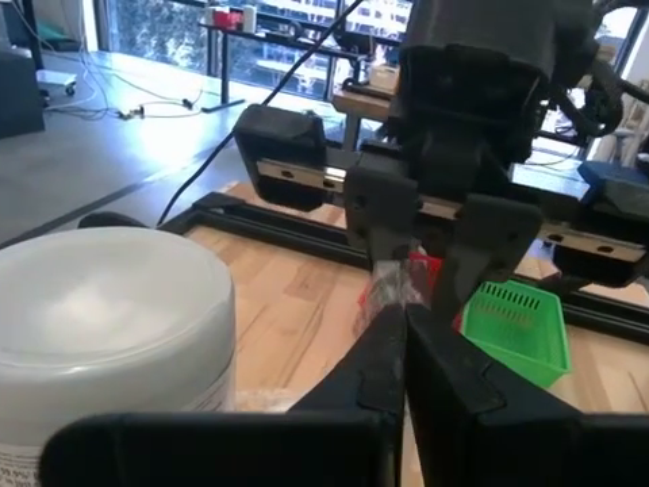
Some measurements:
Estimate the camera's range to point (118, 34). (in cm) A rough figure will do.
492 cm

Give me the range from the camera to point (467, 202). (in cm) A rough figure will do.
16 cm

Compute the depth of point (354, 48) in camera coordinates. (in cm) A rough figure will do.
354 cm

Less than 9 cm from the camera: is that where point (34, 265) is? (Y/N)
N

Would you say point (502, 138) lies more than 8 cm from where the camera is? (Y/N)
Y

